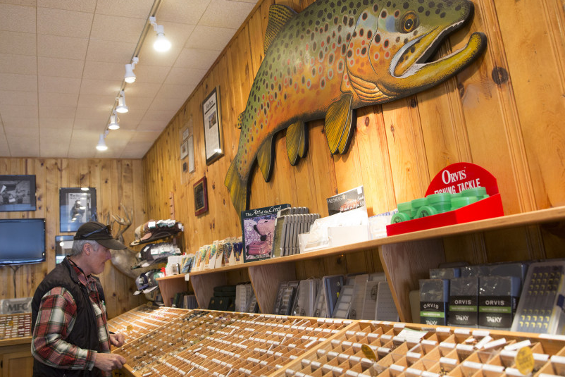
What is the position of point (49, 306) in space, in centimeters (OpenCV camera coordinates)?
(-117, 60, 233)

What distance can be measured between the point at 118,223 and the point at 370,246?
5983 millimetres

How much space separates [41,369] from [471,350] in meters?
2.18

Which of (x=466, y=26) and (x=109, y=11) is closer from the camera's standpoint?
(x=466, y=26)

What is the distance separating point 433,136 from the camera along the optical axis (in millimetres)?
1956

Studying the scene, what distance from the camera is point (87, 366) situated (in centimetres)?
236

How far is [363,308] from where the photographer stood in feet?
6.71

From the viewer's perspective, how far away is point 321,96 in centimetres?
263

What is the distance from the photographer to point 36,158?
23.0 feet

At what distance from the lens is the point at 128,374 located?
2.71 m

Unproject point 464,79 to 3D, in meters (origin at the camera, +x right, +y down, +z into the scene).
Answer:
(0.72, -0.43, 1.80)

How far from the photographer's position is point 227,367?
189 cm

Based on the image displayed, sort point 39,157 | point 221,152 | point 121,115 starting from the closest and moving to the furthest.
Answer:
1. point 221,152
2. point 121,115
3. point 39,157

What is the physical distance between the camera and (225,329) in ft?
8.52

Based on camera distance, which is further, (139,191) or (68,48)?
(139,191)

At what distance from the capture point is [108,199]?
7367 mm

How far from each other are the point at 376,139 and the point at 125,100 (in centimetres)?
362

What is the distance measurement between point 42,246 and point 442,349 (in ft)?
22.0

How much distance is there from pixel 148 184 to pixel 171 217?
1.52 meters

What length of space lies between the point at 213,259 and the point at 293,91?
5.01ft

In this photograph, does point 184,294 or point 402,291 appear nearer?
point 402,291

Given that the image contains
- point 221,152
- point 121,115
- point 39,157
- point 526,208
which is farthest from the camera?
point 39,157

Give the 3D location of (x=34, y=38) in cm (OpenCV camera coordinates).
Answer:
(-200, -121, 375)
